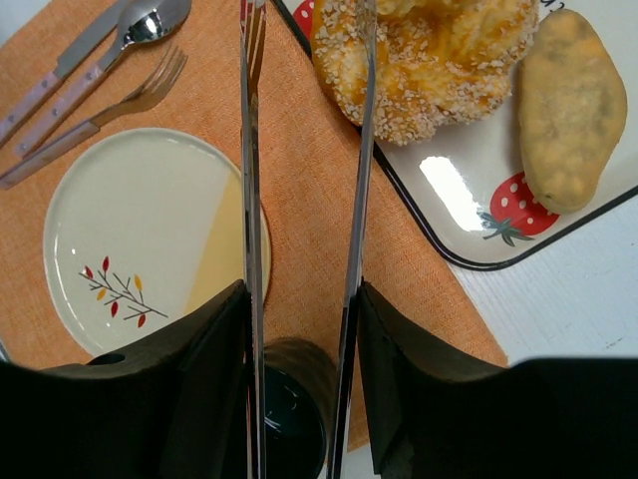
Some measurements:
Input: Measured only along the gripper's pointing direction, how far away from the fingertips is the seeded bun?
A. 0.072 metres
B. 0.579 metres
C. 0.144 metres
D. 0.289 metres
Output: C.
Input: Along the tool's pointing axis, how far past the tip is the black cup?
Output: 0.012 metres
Input: Sideways distance, fingertips to the cream plate at <143, 243>?
A. right by 0.144 metres
B. left by 0.144 metres
Output: B.
Input: Is my end effector aligned on the seeded bun inside 0.05 metres?
A. No
B. Yes
Output: A.
Input: How big is the sideways gap from the hand to the black cup, and which way?
Output: left by 0.006 metres
